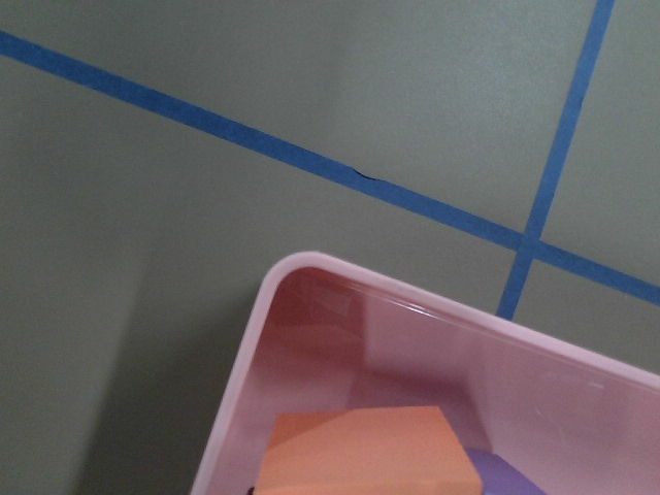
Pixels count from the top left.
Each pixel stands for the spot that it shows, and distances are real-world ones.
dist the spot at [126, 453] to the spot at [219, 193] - 0.13 meters
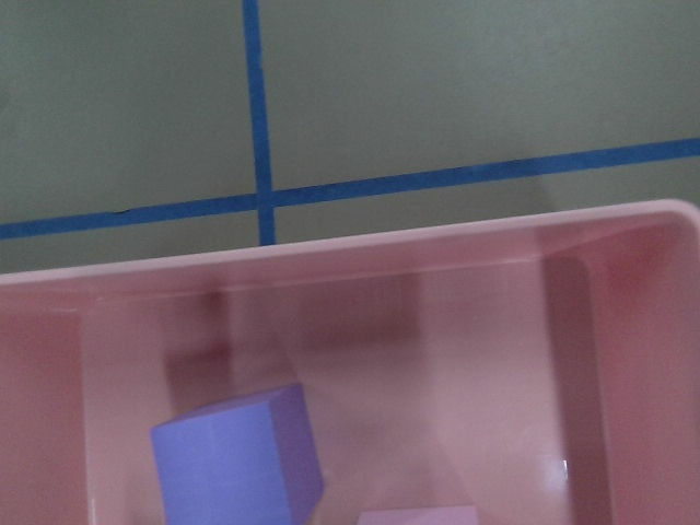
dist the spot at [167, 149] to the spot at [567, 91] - 0.24 meters
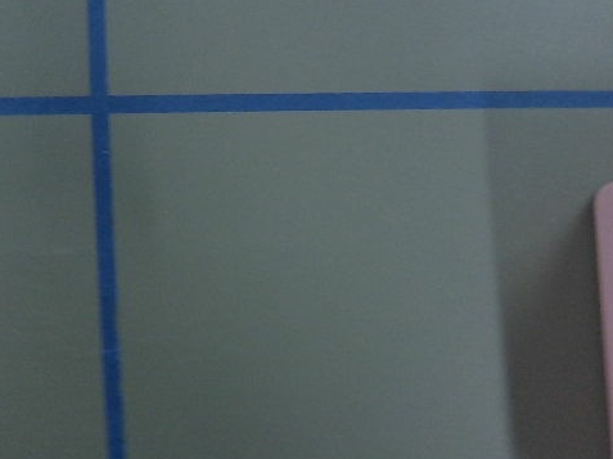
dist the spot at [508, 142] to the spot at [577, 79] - 0.05 meters
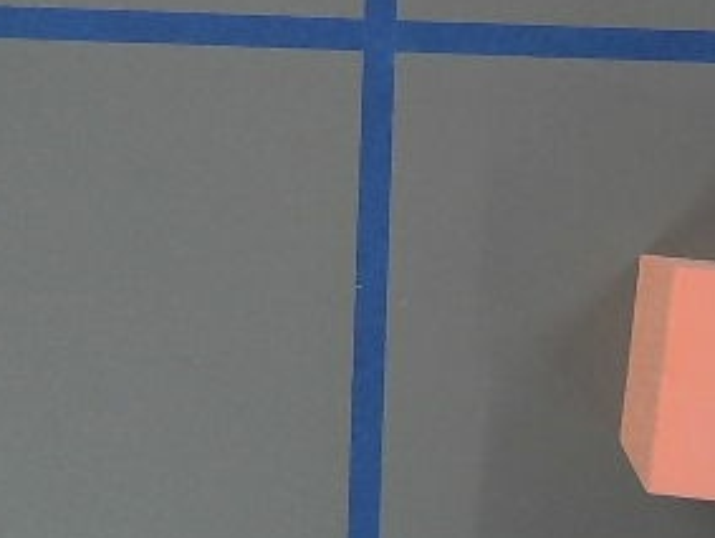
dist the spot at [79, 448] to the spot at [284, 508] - 0.07 meters
